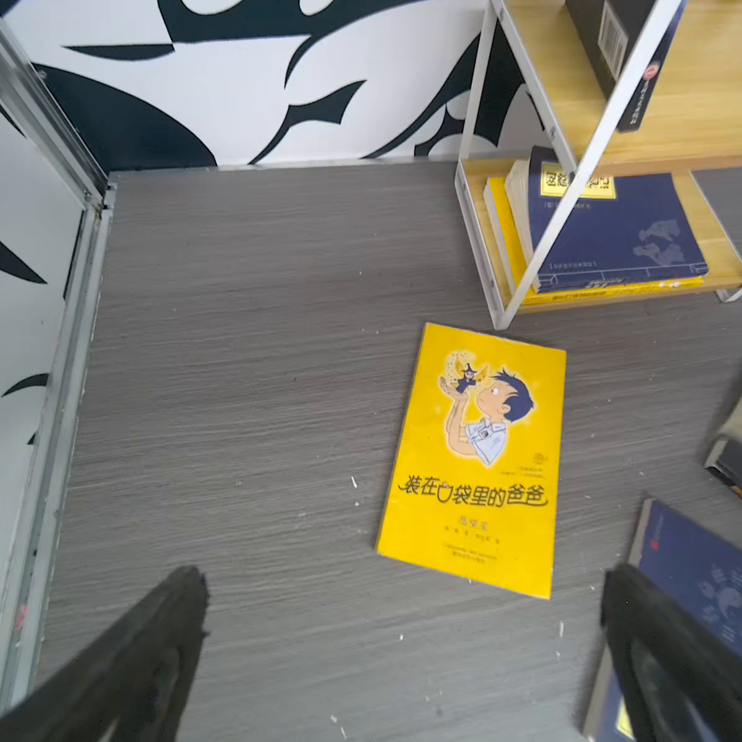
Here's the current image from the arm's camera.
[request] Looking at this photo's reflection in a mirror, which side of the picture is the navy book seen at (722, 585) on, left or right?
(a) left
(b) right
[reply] (a)
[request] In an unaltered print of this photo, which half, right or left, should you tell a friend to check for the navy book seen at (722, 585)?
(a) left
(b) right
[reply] (b)
